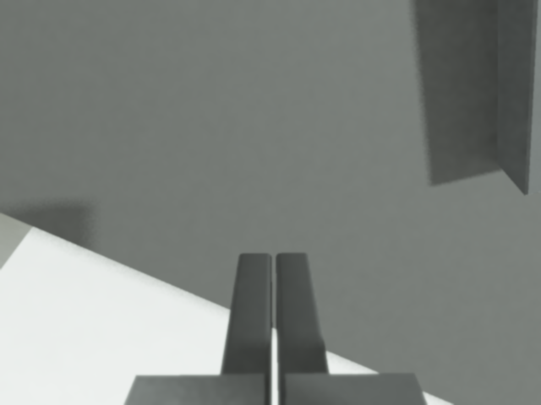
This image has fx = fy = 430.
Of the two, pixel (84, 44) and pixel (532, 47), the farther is pixel (84, 44).
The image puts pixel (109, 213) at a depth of 18.3 centimetres.
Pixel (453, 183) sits 17.3 centimetres from the camera.
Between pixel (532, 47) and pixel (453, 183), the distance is 6.4 centimetres.
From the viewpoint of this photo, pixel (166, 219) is 18.4 centimetres away.
